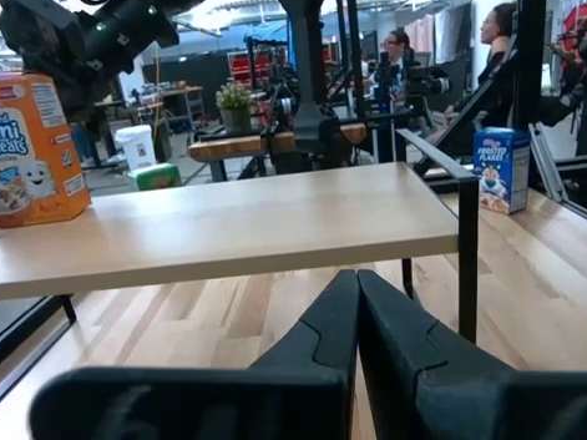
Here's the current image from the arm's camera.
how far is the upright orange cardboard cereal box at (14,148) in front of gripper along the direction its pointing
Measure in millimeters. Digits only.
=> 234
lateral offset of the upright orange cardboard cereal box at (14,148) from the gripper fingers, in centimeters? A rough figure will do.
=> left by 27
